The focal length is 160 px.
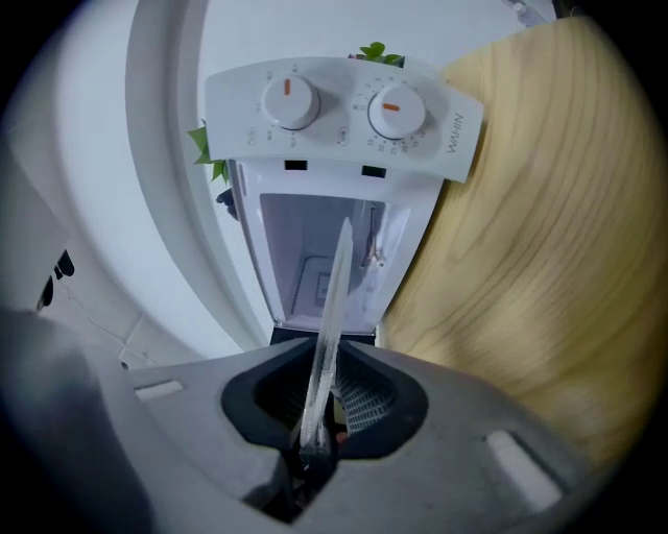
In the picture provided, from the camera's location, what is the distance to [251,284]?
72.5cm

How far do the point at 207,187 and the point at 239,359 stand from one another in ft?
1.981

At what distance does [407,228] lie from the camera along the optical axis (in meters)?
0.187

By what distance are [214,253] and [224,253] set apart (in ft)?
0.197

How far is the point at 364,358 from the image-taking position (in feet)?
0.262

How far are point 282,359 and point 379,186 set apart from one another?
0.571ft

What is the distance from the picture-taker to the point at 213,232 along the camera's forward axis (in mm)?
529

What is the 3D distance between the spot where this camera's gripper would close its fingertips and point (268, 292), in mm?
175

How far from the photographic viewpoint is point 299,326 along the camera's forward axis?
0.335 metres

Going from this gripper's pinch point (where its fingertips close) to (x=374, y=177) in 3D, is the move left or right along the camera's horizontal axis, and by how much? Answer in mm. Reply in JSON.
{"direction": "right", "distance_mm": 48}

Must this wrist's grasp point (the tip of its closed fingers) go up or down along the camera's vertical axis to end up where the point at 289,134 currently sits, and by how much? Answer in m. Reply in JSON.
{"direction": "up", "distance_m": 0.152}

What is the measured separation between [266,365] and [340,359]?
0.052m

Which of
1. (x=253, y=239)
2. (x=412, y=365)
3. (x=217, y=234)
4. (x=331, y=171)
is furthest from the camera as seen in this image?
(x=217, y=234)

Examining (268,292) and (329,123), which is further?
(268,292)

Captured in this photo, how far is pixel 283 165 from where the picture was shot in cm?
13.1

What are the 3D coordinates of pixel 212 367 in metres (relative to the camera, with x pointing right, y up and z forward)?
(-0.057, -0.047, 0.055)

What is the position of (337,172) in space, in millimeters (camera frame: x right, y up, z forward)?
(4, 93, 142)

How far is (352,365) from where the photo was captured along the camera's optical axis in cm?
8.6

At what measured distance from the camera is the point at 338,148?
104 millimetres

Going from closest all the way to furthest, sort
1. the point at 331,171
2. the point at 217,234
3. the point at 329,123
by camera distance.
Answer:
the point at 329,123 < the point at 331,171 < the point at 217,234

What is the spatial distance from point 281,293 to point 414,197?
0.247 meters

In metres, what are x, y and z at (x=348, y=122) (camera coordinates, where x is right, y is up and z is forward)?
(0.010, 0.104, 0.090)

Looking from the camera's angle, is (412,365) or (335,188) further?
(335,188)

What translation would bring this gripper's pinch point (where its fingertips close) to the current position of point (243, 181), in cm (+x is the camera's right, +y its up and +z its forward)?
(-8.7, 14.1, 3.3)

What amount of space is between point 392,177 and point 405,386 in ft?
0.574

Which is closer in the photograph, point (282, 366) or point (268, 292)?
point (282, 366)

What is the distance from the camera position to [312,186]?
149 mm
